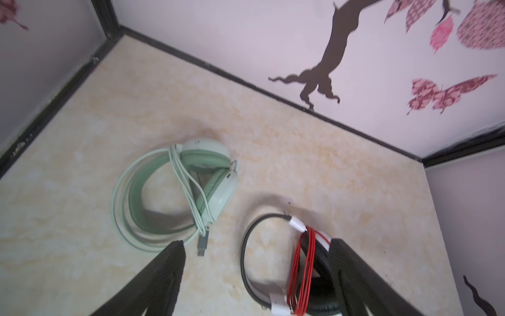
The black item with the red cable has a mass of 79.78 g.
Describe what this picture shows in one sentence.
Two pairs of headphones with cables, one pale green and one black with red, lie on a light-coloured surface beside a white wall with tree and butterfly decorations, with dark gripper fingers at the bottom edge.
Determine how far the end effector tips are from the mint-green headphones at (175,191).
12.9 in
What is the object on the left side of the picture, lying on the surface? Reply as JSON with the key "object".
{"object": "mint-green headphones"}
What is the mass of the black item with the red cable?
79.78 g
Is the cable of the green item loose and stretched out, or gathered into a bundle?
Gathered into a bundle
